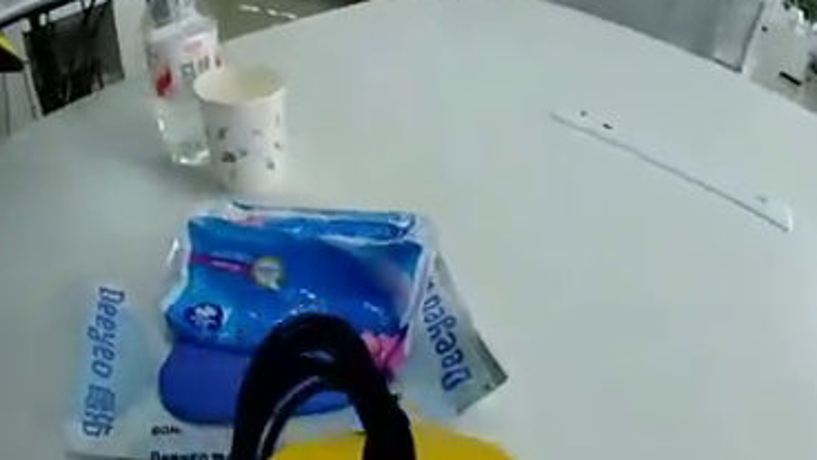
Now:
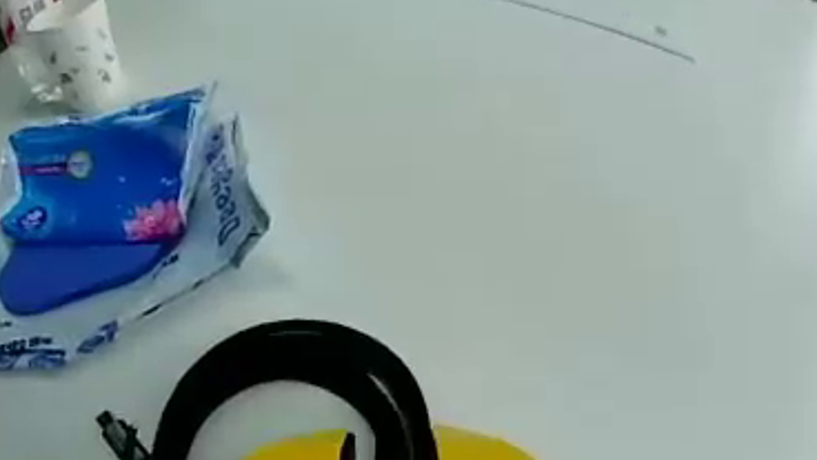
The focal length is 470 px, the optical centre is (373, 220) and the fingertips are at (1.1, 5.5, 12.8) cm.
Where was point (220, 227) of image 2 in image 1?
[444, 373]
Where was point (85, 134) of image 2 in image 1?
[280, 241]
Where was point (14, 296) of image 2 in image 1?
[179, 399]
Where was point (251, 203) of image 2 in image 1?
[485, 358]
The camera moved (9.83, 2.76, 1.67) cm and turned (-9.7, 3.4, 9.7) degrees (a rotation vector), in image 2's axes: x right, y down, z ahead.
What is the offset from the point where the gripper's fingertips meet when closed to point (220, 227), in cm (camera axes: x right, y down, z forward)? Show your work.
In image 1: (444, 373)
Lens distortion: small
Corrected for the turn = (444, 373) rotated by (9.7, -3.4, -9.7) degrees = (431, 277)
Disparity in x = 431 - 220 = 211 px
Pixels from centre = 431 - 373 = 58 px
Depth = (focal length * move right - pixels from centre * move ahead) / disparity = (470 * 9.83 - 58 * 1.67) / 211 = (4620.1 - 96.86) / 211 = 4523.24 / 211 = 21.4 cm
Right of the camera ≈ -7.2 cm
Down from the camera ≈ 0.3 cm
Offset = (right, down, depth) - fingertips = (-7.2, 0.3, 21.4) - (1.1, 5.5, 12.8) = (-8.3, -5.2, 8.6) cm
Is that point where the fingertips would close? no
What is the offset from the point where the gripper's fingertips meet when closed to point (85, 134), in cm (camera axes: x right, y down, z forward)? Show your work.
In image 1: (280, 241)
Lens distortion: too large to triangulate
Estimated depth ≈ 22.8 cm
Right of the camera ≈ -16.4 cm
Down from the camera ≈ -4.9 cm
Offset = (right, down, depth) - fingertips = (-16.4, -4.9, 22.8) - (1.1, 5.5, 12.8) = (-17.5, -10.4, 10.0) cm
Is that point where the fingertips would close? no
